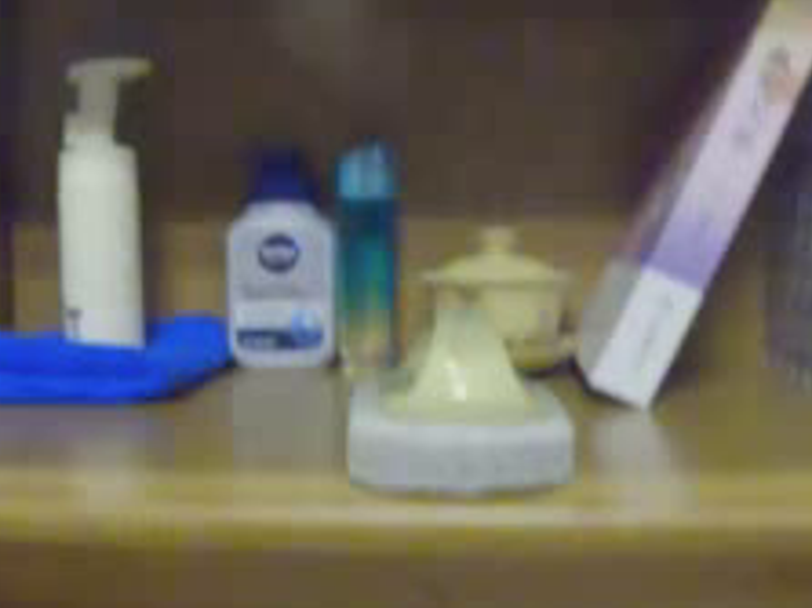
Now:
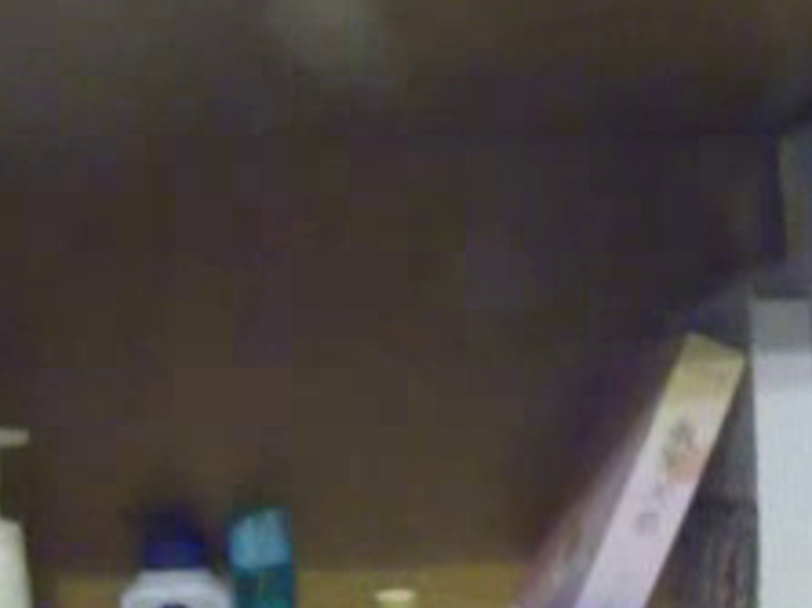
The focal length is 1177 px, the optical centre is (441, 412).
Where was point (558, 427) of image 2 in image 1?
[664, 96]
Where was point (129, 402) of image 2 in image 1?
[249, 77]
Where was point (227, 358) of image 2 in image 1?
[349, 23]
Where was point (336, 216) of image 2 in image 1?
out of view
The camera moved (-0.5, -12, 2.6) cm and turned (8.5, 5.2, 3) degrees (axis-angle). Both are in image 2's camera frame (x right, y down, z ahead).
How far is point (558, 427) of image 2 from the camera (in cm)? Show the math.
Same point in image 1: (664, 96)
Lens distortion: too large to triangulate
Estimated depth ≈ 64.6 cm
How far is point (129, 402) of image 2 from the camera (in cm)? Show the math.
Same point in image 1: (249, 77)
Lens distortion: too large to triangulate
Estimated depth ≈ 63.5 cm
